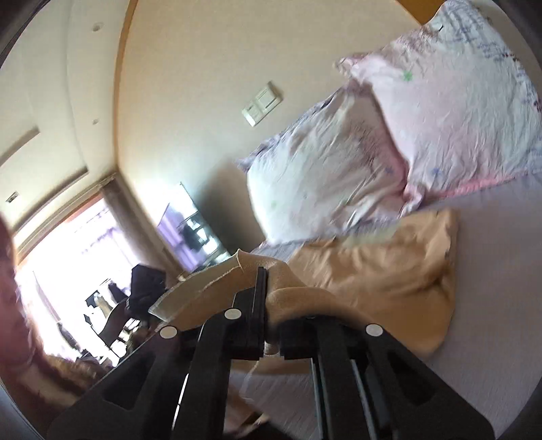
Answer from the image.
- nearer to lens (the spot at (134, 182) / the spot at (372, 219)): The spot at (372, 219).
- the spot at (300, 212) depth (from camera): 0.580m.
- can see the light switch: Yes.
